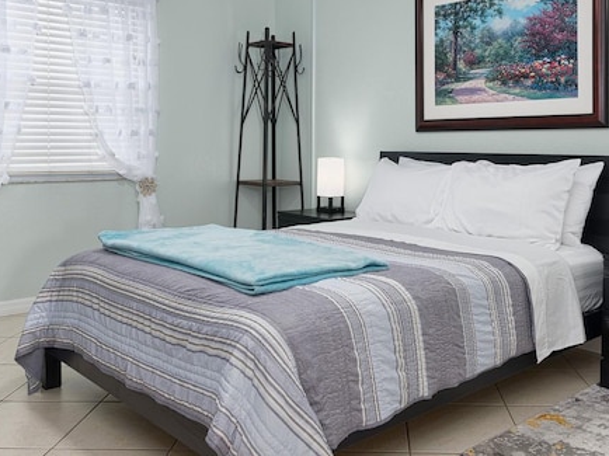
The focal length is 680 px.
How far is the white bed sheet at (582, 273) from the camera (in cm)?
320.7
